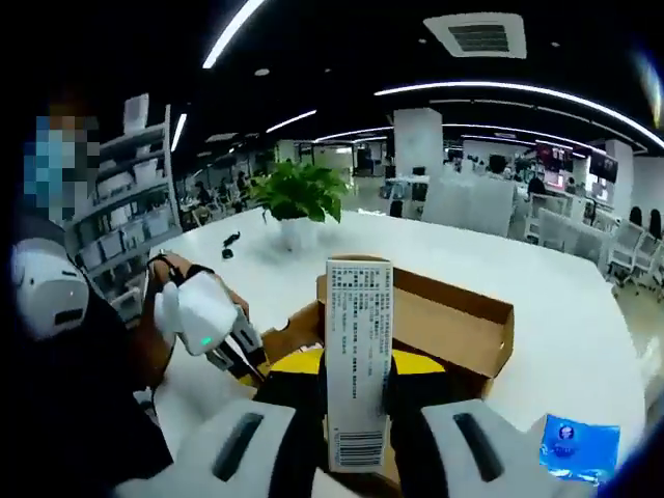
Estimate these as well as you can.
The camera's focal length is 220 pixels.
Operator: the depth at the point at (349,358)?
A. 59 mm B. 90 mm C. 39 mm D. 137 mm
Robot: B. 90 mm
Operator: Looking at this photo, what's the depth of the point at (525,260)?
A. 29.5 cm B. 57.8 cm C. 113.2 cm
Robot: B. 57.8 cm
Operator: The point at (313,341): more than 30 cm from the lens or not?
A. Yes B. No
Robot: A. Yes
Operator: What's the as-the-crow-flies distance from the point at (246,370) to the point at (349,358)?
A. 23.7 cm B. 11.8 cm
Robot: A. 23.7 cm
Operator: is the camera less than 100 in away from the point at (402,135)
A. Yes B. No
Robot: B. No
